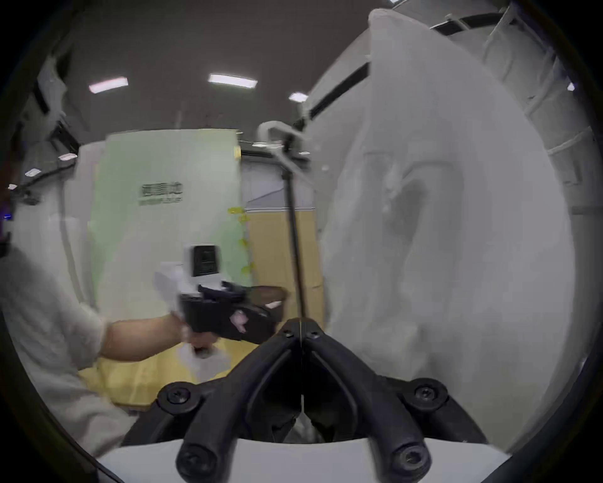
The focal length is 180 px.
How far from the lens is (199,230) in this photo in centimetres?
104.8

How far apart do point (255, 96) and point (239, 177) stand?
4.717m

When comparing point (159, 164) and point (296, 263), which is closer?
point (296, 263)

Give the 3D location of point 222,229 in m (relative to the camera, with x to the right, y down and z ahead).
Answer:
(-0.532, -0.085, 1.131)

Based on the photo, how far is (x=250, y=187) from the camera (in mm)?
5342

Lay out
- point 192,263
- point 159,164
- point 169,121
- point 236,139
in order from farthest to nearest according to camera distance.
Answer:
point 169,121 > point 236,139 > point 159,164 > point 192,263

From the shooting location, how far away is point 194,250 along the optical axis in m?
0.194

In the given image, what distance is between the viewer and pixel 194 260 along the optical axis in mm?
193

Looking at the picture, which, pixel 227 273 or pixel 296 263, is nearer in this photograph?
pixel 296 263

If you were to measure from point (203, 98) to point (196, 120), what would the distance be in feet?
3.370

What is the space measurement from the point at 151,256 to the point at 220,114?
5.661 meters

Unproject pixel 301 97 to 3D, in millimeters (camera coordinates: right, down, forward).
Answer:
(-20, -4389, 4285)

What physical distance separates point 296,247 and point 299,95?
18.862 ft

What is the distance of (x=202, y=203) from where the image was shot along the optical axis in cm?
107.7

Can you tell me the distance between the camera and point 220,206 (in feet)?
3.750

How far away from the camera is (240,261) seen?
116.1 centimetres

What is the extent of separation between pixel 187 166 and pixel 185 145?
0.653ft

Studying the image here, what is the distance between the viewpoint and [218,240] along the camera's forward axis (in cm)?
110.6

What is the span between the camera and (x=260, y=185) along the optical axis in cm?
551.1

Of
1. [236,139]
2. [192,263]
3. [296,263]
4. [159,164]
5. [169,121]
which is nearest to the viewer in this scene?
[192,263]

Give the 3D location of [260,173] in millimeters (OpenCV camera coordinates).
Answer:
(-1351, -2278, 5546)

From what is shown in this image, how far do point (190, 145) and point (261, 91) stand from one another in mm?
4502

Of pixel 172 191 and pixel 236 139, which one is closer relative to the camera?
pixel 172 191
